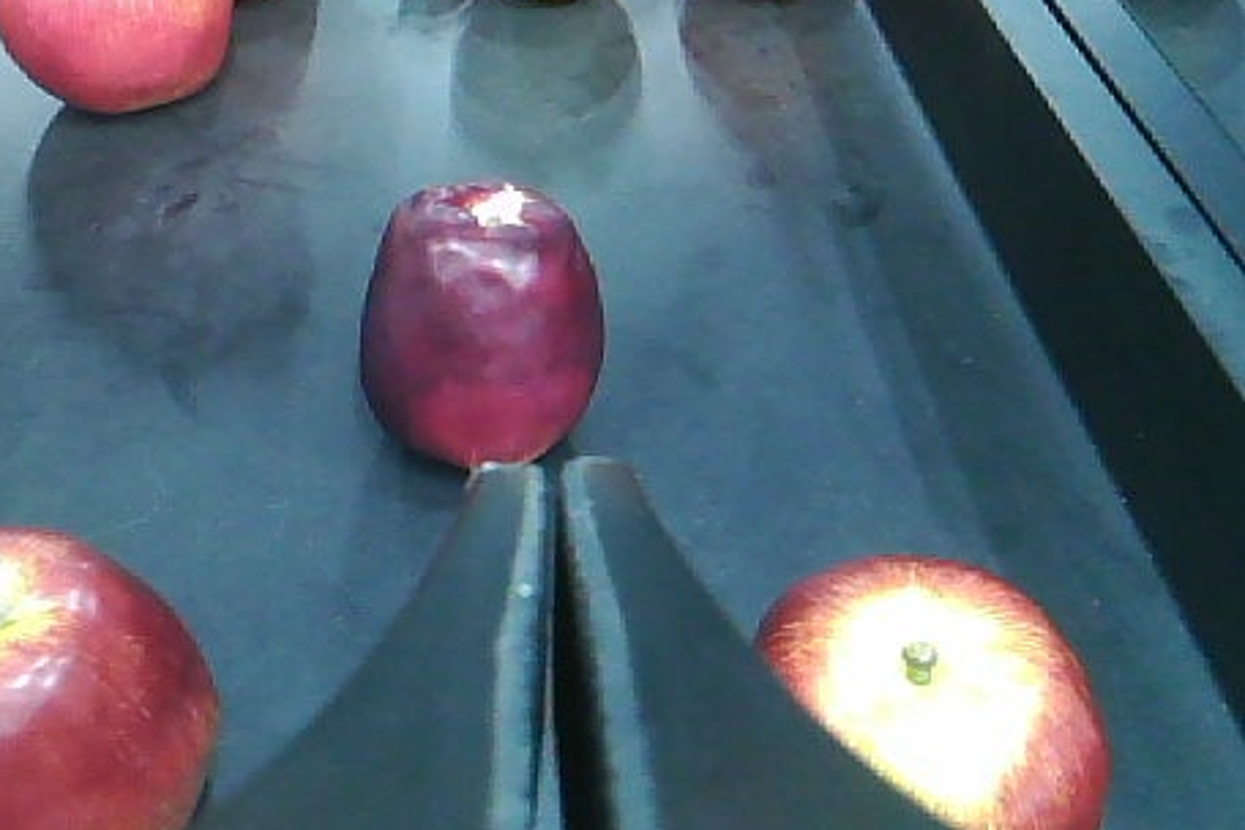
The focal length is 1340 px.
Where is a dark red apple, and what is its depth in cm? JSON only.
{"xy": [479, 323], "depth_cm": 37.8}
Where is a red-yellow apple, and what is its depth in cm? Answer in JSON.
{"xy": [935, 705], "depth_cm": 27.6}
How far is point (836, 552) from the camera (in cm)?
40.2
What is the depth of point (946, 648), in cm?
28.5
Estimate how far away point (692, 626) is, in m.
0.088
